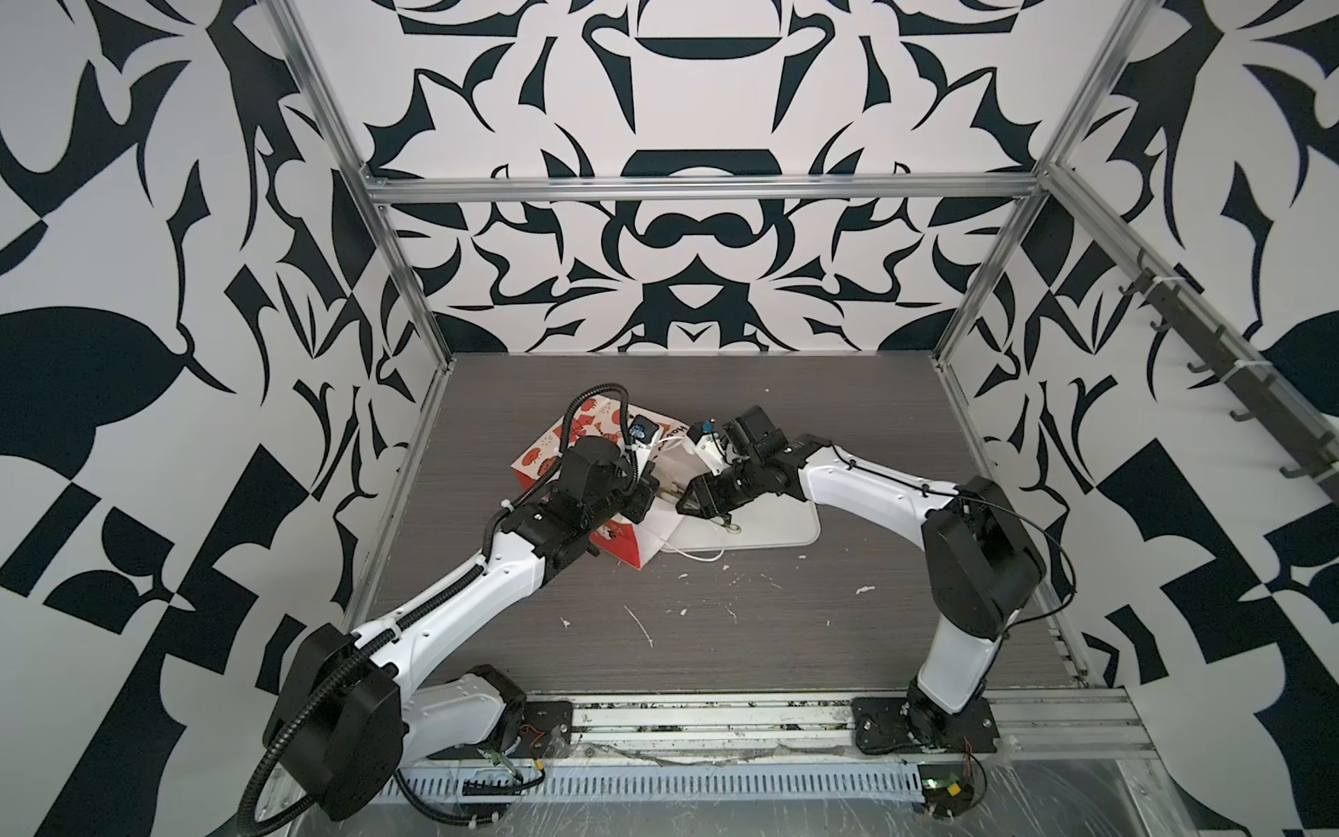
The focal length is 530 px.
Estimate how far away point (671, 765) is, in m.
0.723
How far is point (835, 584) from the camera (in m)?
0.886
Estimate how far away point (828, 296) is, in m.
1.166
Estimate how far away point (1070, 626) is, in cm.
88.9
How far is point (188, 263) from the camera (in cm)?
61.2
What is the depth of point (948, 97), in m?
0.851
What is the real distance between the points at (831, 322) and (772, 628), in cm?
70.0
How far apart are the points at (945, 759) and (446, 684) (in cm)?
66.5
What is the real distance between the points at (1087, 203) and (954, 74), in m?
0.291
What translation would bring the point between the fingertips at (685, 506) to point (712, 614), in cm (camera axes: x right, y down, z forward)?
4.3, 17.3, -1.8
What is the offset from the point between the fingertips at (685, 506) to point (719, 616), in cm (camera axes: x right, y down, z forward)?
5.4, 17.7, -1.8
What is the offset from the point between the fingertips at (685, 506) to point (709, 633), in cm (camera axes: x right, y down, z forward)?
3.7, 19.9, -3.0
